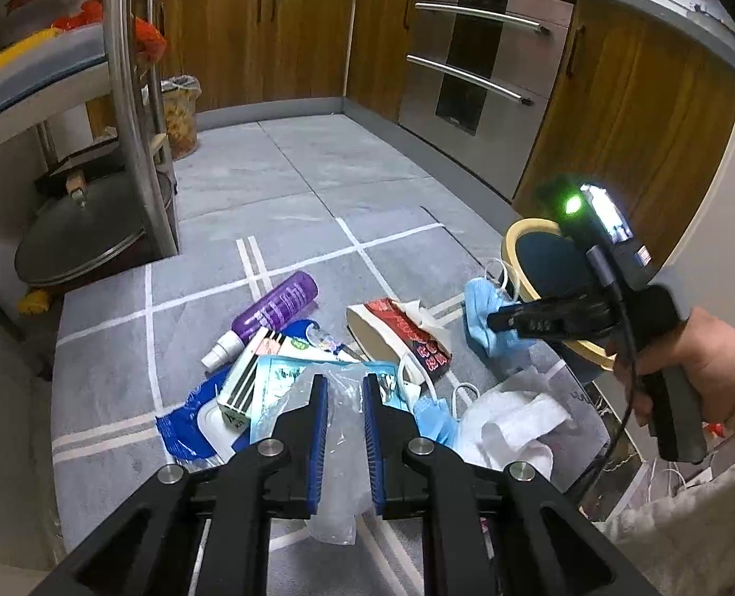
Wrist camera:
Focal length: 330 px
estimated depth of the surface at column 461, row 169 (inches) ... 37.4
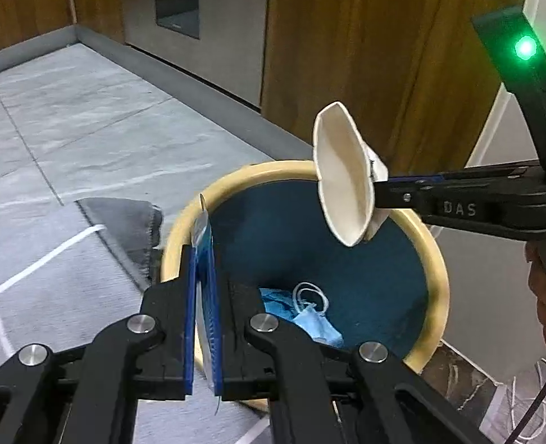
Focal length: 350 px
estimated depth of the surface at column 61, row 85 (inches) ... 37.2
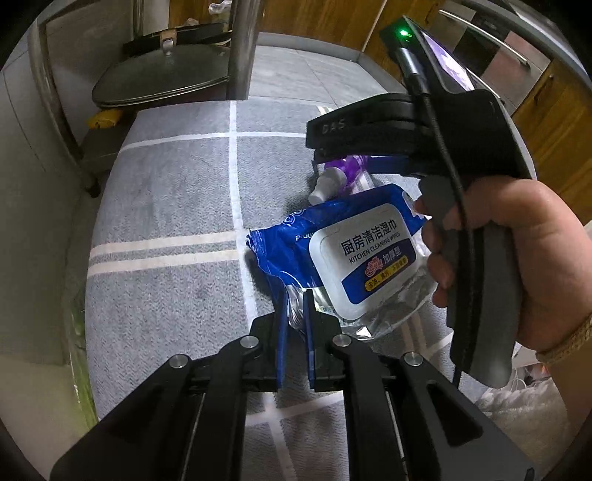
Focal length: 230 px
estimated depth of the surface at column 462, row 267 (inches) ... 3.5
